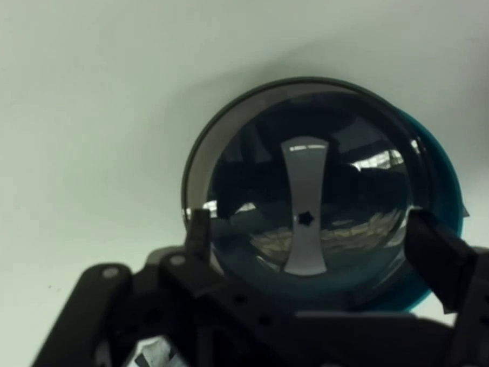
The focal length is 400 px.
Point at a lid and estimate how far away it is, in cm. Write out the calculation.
Location: (306, 176)
Endpoints: (272, 295), (342, 82)
Apparent size = sqrt((342 - 272)**2 + (295 - 82)**2) = 224 px
Real size ~ 10.8 cm
Depth = focal length * real size / apparent size = 400 * 10.8 / 224 = 19.3 cm
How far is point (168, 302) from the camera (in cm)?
11.5
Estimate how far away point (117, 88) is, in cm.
21.7
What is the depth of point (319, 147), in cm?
17.9
